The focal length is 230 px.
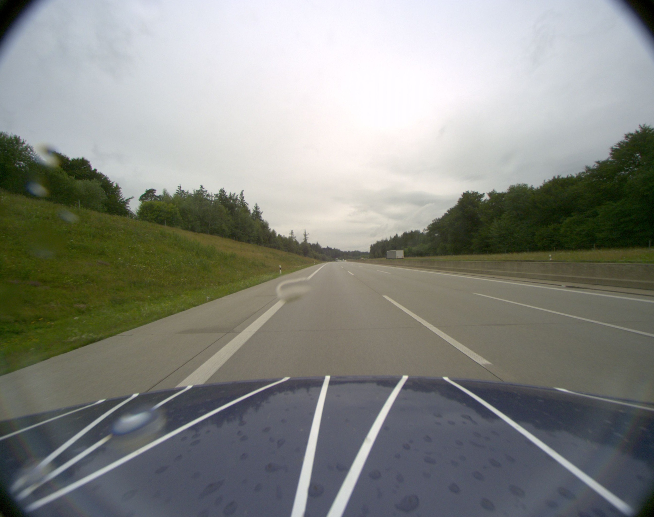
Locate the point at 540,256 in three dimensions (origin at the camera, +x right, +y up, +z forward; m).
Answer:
(32.86, 0.74, 35.52)

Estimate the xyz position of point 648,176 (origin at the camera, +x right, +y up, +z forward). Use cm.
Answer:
(4334, 1146, 3112)

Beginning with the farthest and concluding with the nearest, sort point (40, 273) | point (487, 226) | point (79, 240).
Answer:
point (487, 226) > point (79, 240) > point (40, 273)

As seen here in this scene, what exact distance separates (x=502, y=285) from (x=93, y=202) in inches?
2167

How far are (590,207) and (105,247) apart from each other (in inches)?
2826

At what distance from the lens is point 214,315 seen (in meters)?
7.32

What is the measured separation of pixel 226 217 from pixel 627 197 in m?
87.7

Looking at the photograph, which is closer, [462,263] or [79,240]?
[79,240]

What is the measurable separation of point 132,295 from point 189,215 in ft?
153

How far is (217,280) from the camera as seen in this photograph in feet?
58.8

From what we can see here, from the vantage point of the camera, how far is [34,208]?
56.7 feet

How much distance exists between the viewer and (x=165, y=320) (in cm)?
678

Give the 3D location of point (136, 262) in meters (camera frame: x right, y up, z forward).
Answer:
(-12.26, -0.10, 14.64)

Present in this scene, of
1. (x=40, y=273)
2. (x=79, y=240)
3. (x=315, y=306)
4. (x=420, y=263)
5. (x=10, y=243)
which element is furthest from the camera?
(x=420, y=263)

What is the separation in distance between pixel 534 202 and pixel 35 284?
7481 centimetres

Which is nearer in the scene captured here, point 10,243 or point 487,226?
point 10,243

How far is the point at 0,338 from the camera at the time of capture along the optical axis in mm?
5719

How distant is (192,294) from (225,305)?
535 centimetres

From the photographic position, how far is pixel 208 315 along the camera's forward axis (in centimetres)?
730

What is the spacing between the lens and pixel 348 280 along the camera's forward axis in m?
17.1

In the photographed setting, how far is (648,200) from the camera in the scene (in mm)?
31462

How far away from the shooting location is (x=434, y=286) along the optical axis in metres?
12.3

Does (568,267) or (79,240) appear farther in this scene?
(79,240)
